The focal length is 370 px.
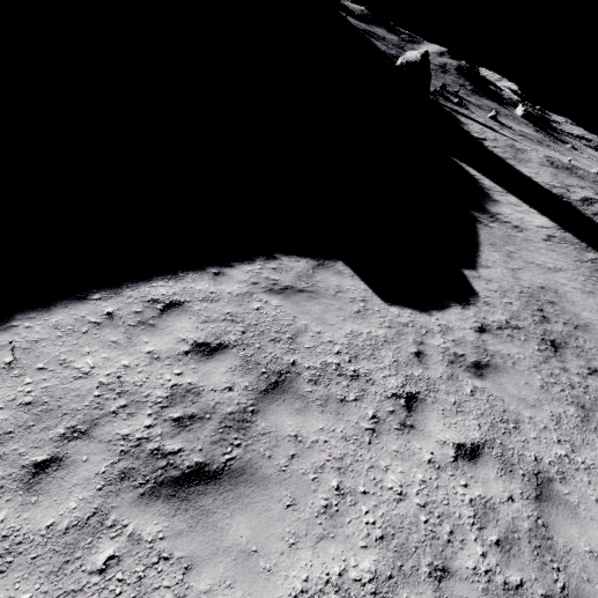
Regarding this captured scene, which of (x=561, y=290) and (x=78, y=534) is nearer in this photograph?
(x=78, y=534)

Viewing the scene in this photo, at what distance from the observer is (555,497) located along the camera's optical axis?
5.15m

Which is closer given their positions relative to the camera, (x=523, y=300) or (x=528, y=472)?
(x=528, y=472)

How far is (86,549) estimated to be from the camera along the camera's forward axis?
3234 mm

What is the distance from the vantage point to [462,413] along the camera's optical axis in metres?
6.01

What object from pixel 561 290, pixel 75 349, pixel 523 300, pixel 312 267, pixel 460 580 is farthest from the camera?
pixel 561 290

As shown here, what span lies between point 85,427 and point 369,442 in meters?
3.44

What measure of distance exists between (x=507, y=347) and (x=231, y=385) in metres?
6.56

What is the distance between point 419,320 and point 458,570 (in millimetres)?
4859

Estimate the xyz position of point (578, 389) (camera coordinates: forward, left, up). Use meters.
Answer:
(7.84, -6.13, -1.99)

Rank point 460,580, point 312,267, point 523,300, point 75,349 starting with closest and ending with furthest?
point 460,580
point 75,349
point 312,267
point 523,300

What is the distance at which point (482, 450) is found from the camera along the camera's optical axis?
547cm

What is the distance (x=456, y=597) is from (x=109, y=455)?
3880 millimetres

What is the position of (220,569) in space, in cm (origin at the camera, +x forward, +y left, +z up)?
(338, 72, -249)

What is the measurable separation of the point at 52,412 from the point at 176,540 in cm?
195

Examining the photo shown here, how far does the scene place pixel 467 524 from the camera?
4403mm

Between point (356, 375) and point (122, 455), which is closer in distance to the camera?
point (122, 455)

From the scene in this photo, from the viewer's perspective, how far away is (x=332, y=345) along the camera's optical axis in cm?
641

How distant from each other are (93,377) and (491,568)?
5142 millimetres

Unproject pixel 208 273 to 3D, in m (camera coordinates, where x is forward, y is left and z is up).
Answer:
(7.02, 1.68, 0.46)

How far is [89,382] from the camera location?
453cm

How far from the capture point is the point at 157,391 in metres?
4.67

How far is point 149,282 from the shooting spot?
248 inches
